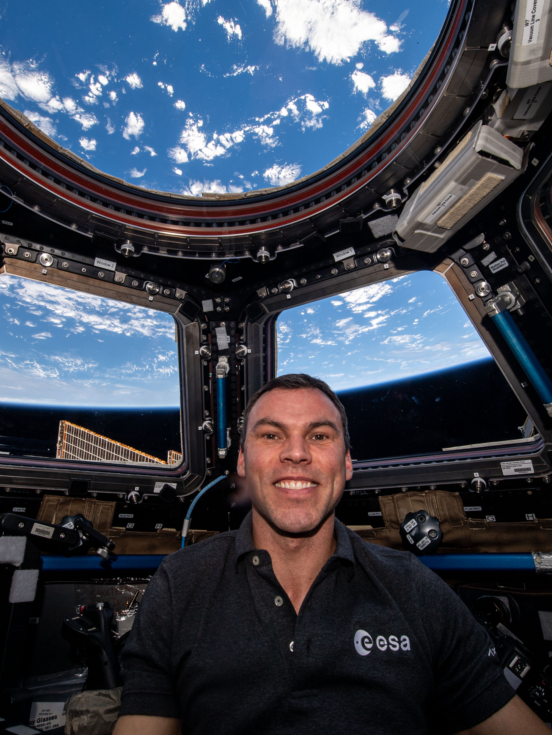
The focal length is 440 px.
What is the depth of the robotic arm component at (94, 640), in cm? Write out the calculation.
Opposite edges: (87, 605), (96, 689)
Physical span: about 16.0 cm
Apparent span = sqrt((96 - 87)^2 + (689 - 605)^2) = 84 px
Distance = focal length * physical span / apparent span = 440 * 16.0 / 84 = 83.8 cm
